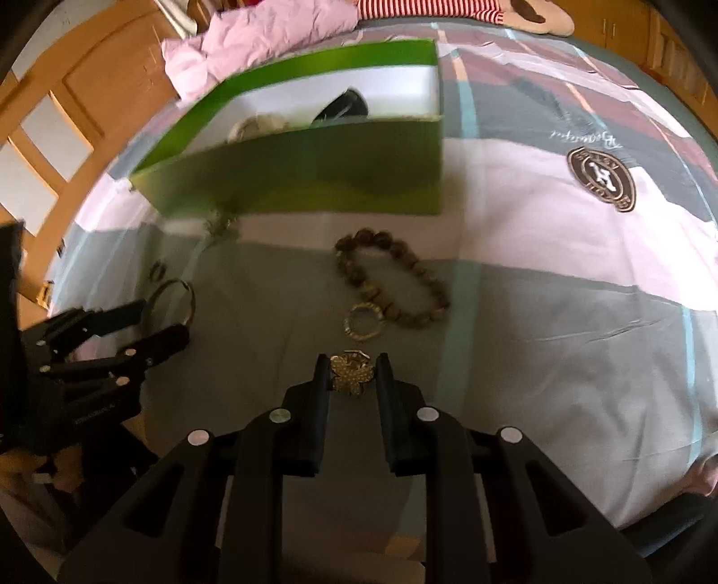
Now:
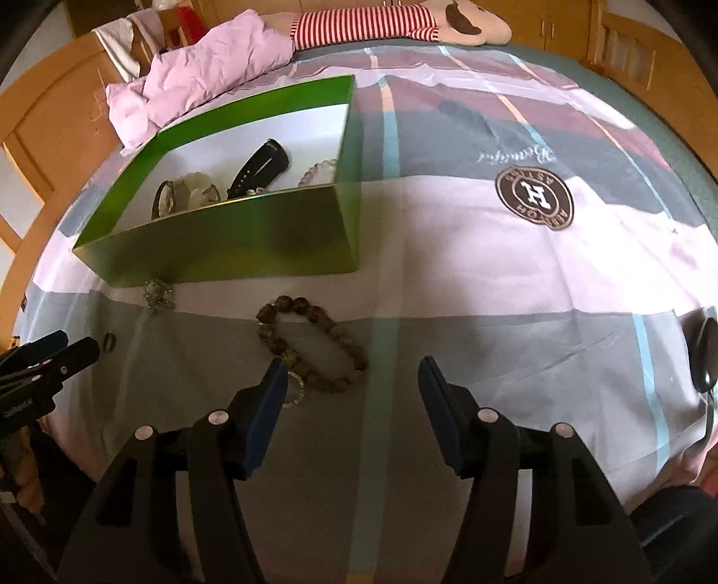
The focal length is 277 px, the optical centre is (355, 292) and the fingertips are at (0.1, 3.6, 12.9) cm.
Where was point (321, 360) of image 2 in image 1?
[402, 295]
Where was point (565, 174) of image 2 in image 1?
[629, 163]
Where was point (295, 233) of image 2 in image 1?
[382, 168]
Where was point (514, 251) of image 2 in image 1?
[585, 222]
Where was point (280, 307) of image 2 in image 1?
[360, 240]
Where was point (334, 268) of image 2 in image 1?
[416, 209]
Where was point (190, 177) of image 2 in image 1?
[261, 117]
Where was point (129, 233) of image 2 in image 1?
[200, 155]
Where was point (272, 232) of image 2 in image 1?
[358, 165]
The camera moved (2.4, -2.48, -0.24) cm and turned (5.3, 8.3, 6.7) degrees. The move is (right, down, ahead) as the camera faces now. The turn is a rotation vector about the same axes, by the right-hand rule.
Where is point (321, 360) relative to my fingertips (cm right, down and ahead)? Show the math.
In image 1: (402, 295)
Lens distortion: small
With the camera's turn undone = (402, 295) rotated by (-5.3, -8.3, -6.7) degrees = (363, 317)
Disparity in y = 317 - 360 = -43 px
Pixels from centre = 317 - 292 = 25 px
Depth = (focal length * move down - pixels from centre * move ahead) / disparity = (277 * (-2.48) - 25 * (-0.24)) / (-43) = (-686.96 - (-6)) / (-43) = -680.96 / (-43) = 15.8 cm
Right of the camera = (x - centre x) * depth / focal length = (321 - 355) * 15.8 / 277 = -1.9 cm
Down from the camera = (y - centre y) * depth / focal length = (360 - 292) * 15.8 / 277 = 3.9 cm
Offset = (right, down, depth) - fingertips = (-1.9, 3.9, 15.8) - (0.1, 3.6, 12.9) = (-2.0, 0.3, 2.9) cm
Between the fingers? no
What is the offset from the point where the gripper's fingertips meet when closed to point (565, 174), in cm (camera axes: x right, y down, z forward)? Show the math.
In image 1: (629, 163)
Lens distortion: too large to triangulate
Depth ≈ 18.7 cm
Right of the camera ≈ 19.8 cm
Down from the camera ≈ -11.1 cm
Offset = (right, down, depth) - fingertips = (19.8, -11.1, 18.7) - (0.1, 3.6, 12.9) = (19.7, -14.7, 5.8) cm
Between the fingers? no
